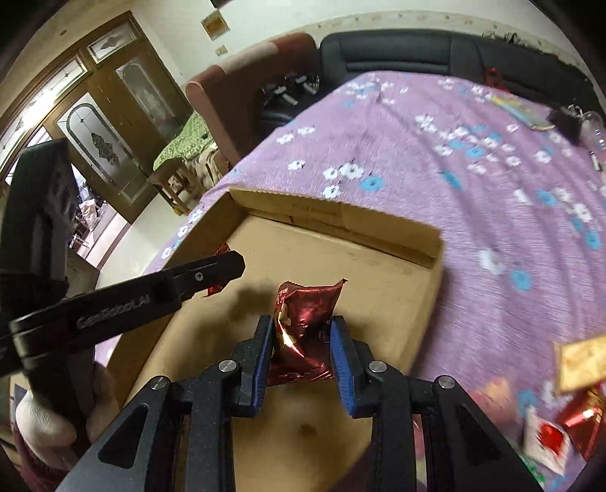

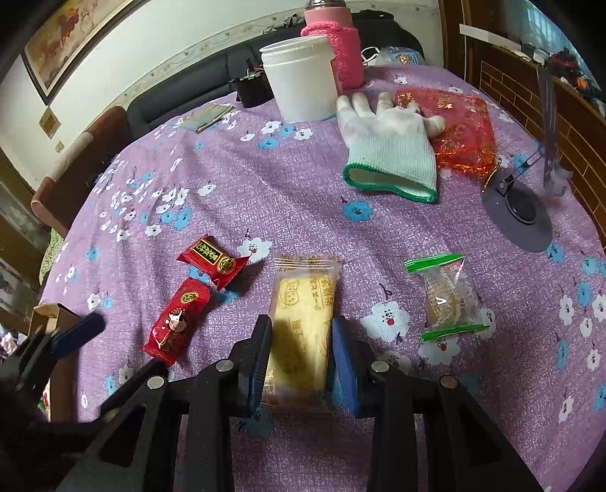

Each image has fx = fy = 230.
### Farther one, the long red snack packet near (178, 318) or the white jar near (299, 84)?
white jar

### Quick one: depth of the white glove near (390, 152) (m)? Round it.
0.16

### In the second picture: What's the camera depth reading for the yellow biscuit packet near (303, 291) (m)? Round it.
0.14

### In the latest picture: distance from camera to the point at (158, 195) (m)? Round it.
0.25

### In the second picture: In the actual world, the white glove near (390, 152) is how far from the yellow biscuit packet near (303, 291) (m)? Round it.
0.12

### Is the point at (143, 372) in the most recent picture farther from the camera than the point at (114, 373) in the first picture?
no

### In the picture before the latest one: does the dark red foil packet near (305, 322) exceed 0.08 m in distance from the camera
yes

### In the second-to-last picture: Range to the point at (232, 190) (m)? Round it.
0.22

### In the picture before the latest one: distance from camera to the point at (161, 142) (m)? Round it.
2.34

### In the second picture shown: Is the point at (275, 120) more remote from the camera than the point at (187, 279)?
yes

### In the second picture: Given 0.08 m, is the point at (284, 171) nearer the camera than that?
no

